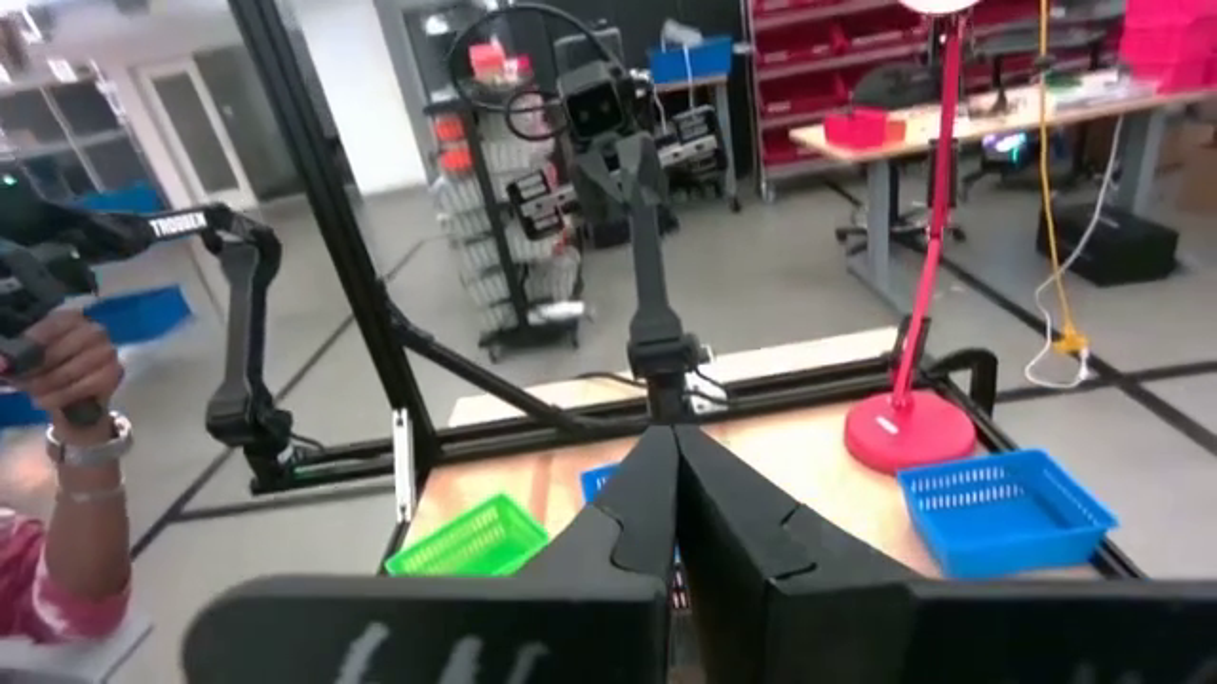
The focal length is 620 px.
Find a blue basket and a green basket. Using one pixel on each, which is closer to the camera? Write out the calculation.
Blue basket: at (1008, 519), depth ≈ 61.2 cm
Green basket: at (487, 542), depth ≈ 71.5 cm
Compare the depths: 61.2 < 71.5
Closer: blue basket
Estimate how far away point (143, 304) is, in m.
3.655
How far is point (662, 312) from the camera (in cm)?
81.1
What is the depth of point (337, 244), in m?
0.754
